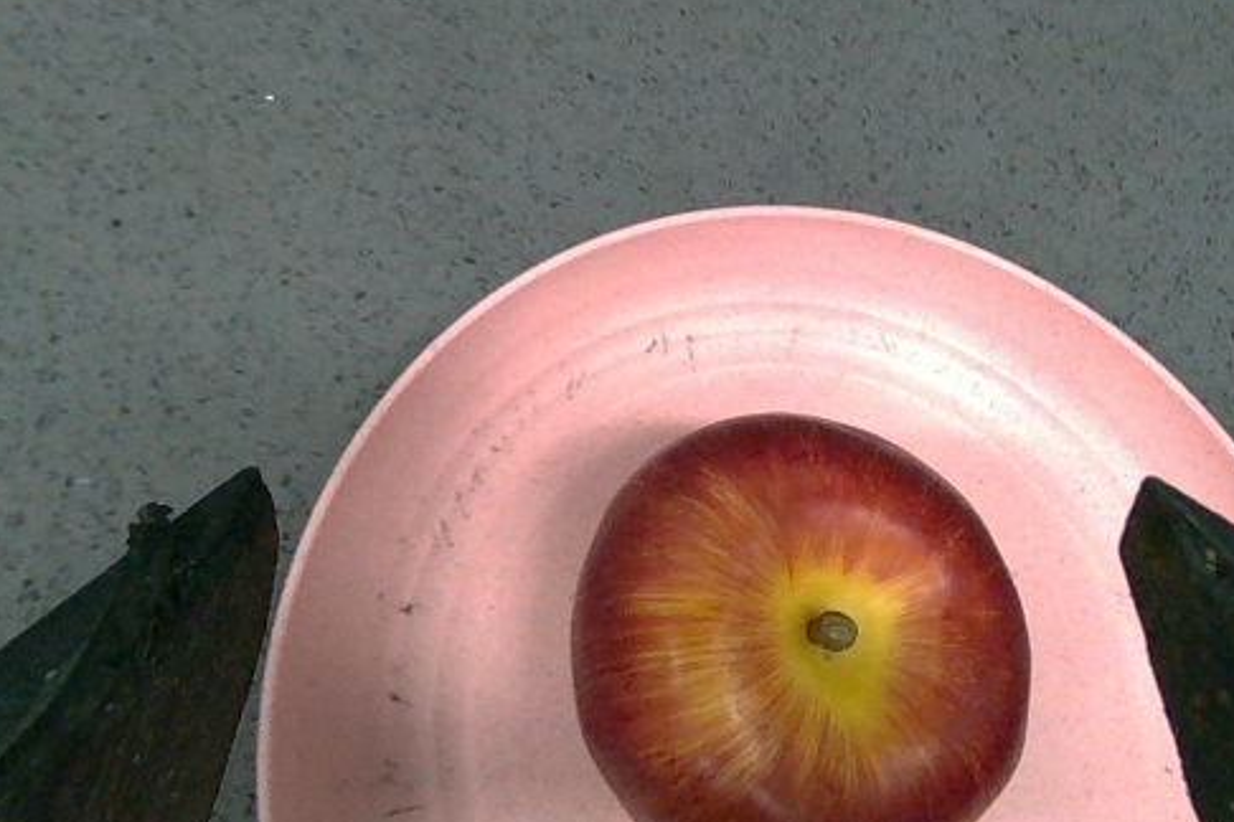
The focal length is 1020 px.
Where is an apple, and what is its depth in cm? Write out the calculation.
Position in the image: (801, 648)
Edges: (572, 654), (1027, 654)
Span in the image = 1027 − 572 = 455 px
Real span ≈ 7.3 cm
Depth = focal length × real span / span in the image = 1020 × 7.3 / 455 = 16.4 cm
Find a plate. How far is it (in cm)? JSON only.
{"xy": [493, 544], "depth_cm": 22.1}
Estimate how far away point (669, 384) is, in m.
0.241
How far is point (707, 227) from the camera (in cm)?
23.9
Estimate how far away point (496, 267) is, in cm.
26.3
